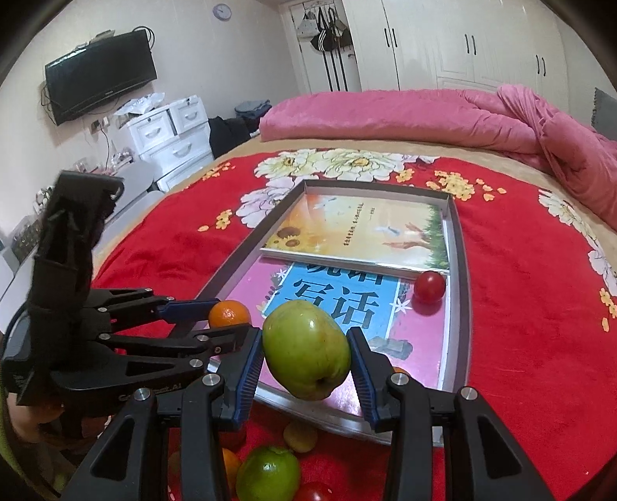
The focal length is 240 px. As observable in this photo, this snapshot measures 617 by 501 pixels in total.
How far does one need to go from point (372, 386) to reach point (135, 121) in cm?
150.2

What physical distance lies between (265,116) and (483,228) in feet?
2.582

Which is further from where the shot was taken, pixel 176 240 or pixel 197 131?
pixel 197 131

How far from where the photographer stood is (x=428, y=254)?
0.734ft

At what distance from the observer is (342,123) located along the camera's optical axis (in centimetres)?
63.3

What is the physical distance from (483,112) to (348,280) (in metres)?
0.696

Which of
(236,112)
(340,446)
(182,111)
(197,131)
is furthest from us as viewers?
(236,112)

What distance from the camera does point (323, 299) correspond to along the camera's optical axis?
21.6 centimetres

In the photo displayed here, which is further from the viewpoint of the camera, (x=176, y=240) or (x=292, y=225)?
(x=176, y=240)

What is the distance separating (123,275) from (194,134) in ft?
4.395

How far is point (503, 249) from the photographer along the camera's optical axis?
21.1 cm

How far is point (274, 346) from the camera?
0.098 m

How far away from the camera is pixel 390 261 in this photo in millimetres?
223

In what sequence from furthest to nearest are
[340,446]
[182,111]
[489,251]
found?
1. [182,111]
2. [489,251]
3. [340,446]

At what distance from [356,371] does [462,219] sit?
10.89 inches

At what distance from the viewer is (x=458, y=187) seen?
0.321 m

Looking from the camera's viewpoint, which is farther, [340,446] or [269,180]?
[269,180]

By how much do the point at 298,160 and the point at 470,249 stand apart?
1.237 feet

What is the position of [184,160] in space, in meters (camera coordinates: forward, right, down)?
(1.274, -0.764, -0.574)

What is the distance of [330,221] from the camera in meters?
0.300

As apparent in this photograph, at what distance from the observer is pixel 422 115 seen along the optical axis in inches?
21.27

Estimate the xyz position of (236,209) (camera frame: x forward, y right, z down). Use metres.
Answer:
(0.373, -0.115, -0.068)

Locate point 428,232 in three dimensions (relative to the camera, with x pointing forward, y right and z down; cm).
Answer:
(25.6, 14.1, -2.4)
